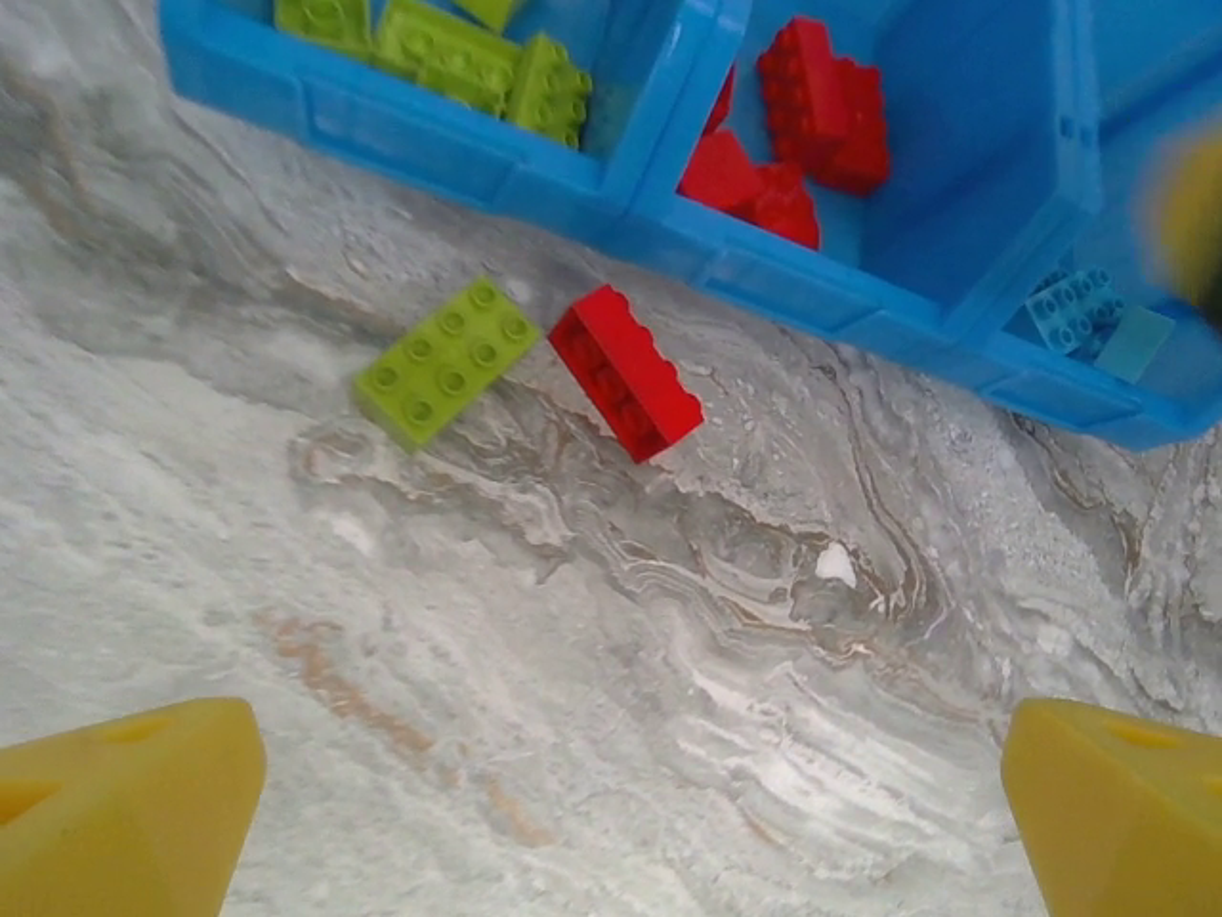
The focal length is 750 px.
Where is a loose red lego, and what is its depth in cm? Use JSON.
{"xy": [625, 373], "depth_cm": 27.6}
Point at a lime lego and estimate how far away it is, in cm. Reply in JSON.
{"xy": [449, 362], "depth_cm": 26.4}
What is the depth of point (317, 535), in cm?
25.3
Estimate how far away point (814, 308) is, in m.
0.31
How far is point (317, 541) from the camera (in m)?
0.25
